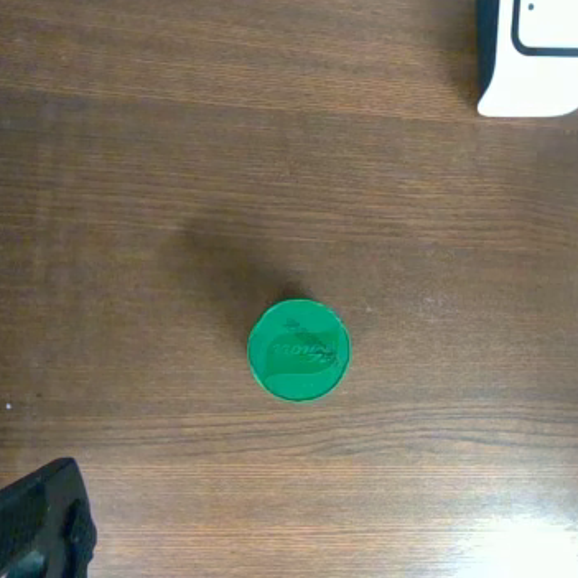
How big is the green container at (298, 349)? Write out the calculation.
Real size ≈ 6.4 cm
Opposite edges: (247, 350), (349, 350)
Size in the image = 349 − 247 = 102 px
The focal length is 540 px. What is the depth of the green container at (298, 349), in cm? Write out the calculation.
Distance from the camera = focal length × real size / size in the image = 540 × 6.4 / 102 = 33.9 cm
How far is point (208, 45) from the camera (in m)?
0.421
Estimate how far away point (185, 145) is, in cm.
41.6
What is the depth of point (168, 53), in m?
0.417
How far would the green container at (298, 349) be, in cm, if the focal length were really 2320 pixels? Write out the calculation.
Distance from the camera = focal length × real size / size in the image = 2320 × 6.4 / 102 = 145.6 cm
